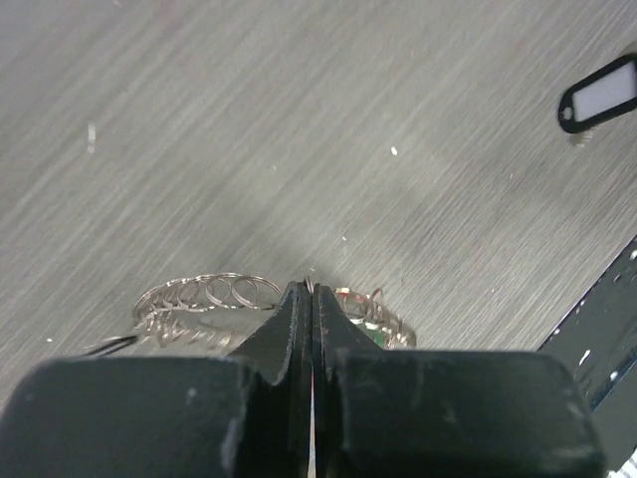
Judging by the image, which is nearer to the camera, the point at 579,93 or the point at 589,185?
the point at 579,93

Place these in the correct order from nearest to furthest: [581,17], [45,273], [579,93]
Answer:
[579,93] → [45,273] → [581,17]

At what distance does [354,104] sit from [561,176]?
0.177 metres

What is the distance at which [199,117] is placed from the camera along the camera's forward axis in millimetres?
307

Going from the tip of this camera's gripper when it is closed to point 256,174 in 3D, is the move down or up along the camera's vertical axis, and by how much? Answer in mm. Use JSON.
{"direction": "up", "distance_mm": 70}

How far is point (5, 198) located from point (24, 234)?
32 millimetres

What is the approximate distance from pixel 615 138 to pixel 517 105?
3.37 inches

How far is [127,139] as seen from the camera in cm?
30.5

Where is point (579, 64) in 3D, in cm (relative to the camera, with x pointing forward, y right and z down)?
(31.7, 21.4, -14.5)

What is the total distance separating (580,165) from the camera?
0.313m

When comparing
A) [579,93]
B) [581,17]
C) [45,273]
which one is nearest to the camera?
[579,93]

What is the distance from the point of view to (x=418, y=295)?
0.999 feet

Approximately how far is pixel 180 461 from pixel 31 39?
0.395 meters

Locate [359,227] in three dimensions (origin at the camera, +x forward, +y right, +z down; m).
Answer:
(0.306, 0.032, -0.011)

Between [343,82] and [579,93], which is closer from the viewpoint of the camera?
[579,93]

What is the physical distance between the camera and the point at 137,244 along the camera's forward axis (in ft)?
0.990

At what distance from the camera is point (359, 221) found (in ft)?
1.005

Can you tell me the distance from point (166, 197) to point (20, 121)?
130mm

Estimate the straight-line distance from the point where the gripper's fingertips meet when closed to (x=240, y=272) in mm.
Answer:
164

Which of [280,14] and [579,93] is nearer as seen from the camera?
[579,93]

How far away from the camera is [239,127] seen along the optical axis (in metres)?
0.308

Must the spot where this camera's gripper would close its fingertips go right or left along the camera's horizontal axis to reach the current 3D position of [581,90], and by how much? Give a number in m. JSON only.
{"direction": "right", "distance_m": 0.114}

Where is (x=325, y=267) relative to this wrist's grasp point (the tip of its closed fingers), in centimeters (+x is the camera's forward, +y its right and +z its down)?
(15.5, 0.8, 0.2)

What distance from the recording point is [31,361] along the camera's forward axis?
0.969ft

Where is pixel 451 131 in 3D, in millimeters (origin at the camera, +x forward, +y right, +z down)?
(312, 106, -87)

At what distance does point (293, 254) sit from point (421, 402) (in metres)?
0.274

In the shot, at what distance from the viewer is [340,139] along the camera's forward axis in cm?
30.9
